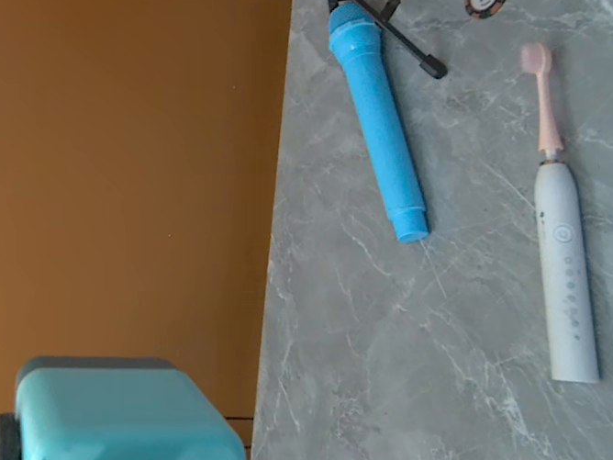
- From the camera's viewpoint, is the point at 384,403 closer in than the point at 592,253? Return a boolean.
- false
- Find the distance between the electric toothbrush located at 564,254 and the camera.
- 482 millimetres
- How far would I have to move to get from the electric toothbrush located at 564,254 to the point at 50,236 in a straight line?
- 506 millimetres
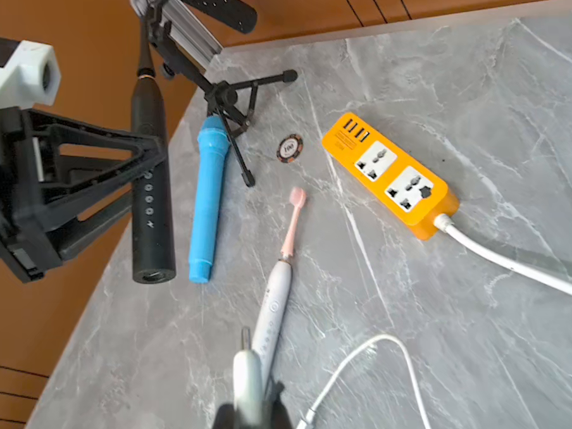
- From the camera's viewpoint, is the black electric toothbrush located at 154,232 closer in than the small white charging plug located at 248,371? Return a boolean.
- false
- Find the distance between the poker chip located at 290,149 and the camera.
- 559 millimetres
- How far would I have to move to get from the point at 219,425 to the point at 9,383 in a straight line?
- 751 millimetres
